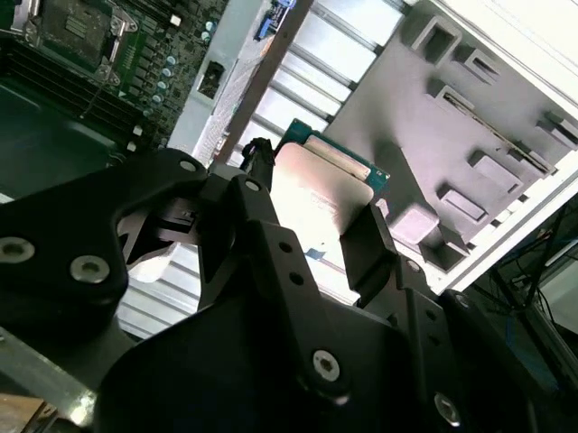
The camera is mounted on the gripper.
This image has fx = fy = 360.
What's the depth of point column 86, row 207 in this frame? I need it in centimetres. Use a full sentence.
Point column 86, row 207 has a depth from the camera of 7.6 centimetres.
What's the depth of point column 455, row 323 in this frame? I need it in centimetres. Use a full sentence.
Point column 455, row 323 has a depth from the camera of 10.6 centimetres.
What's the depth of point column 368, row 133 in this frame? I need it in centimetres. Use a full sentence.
Point column 368, row 133 has a depth from the camera of 37.1 centimetres.
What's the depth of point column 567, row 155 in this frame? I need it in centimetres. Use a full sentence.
Point column 567, row 155 has a depth from the camera of 36.8 centimetres.
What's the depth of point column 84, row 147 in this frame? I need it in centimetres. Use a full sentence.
Point column 84, row 147 has a depth from the camera of 36.0 centimetres.
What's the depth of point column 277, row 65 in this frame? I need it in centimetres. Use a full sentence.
Point column 277, row 65 has a depth from the camera of 33.5 centimetres.
